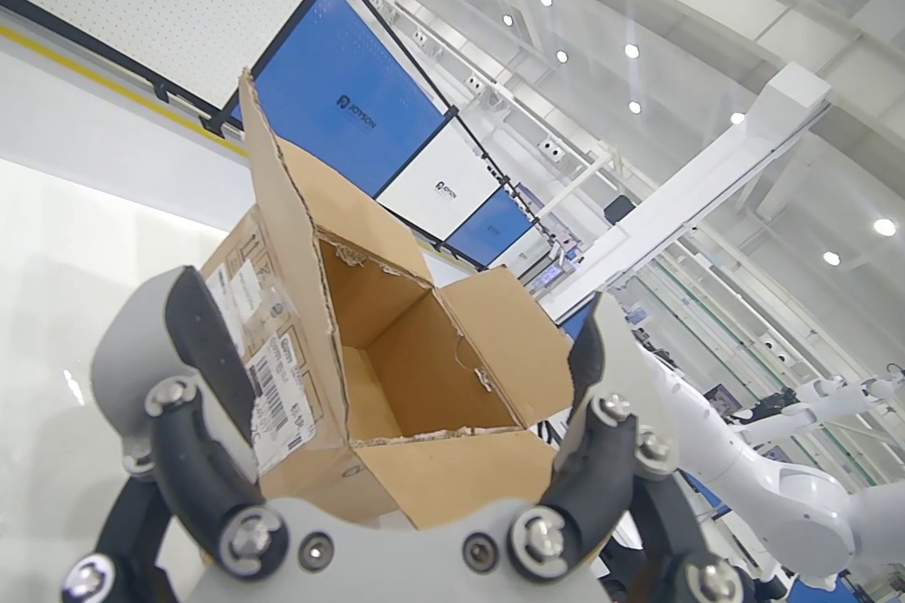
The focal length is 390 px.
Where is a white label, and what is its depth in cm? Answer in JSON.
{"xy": [281, 422], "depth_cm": 25.5}
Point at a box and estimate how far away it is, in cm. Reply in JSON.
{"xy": [399, 392], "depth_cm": 56.6}
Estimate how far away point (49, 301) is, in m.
0.310
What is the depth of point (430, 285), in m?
0.577
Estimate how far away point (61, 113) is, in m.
1.421
